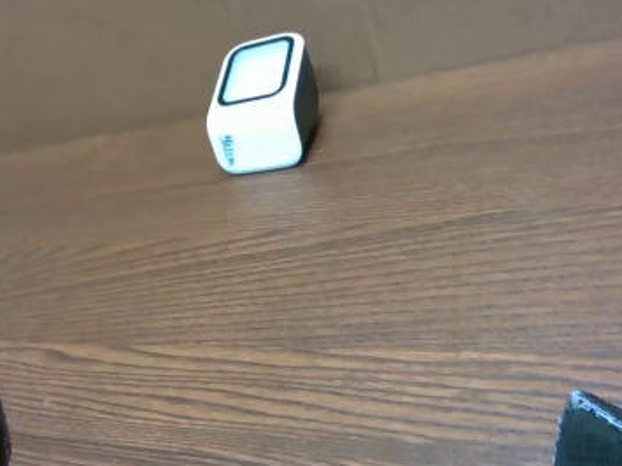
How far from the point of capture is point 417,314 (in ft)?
1.12

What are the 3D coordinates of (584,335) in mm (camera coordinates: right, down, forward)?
(138, 52, 296)

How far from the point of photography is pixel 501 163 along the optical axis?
1.435 feet

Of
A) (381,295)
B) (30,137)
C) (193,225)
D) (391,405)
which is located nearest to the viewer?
(391,405)

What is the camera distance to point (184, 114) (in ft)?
2.44

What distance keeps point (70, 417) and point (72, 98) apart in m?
0.56

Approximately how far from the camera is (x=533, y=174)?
41.6cm

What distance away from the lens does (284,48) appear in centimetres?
54.6

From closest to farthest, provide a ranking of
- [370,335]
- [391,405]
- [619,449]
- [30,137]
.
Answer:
[619,449] < [391,405] < [370,335] < [30,137]

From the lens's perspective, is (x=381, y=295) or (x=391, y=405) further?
(x=381, y=295)

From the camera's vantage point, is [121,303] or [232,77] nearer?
[121,303]

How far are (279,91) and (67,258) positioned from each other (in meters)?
0.25

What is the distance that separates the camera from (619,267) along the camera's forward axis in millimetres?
325

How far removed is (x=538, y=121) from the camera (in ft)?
1.54

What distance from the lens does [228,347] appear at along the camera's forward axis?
363mm

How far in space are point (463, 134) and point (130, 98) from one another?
0.47m

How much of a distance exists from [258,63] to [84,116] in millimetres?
370

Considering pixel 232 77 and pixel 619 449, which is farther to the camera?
pixel 232 77

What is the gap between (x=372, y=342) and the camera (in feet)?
1.09

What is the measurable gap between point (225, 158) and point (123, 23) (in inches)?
10.83

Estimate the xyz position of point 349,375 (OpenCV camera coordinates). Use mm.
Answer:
(21, 79, 318)

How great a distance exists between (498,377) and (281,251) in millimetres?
191

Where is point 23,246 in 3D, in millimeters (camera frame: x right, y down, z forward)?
(-298, 14, 570)
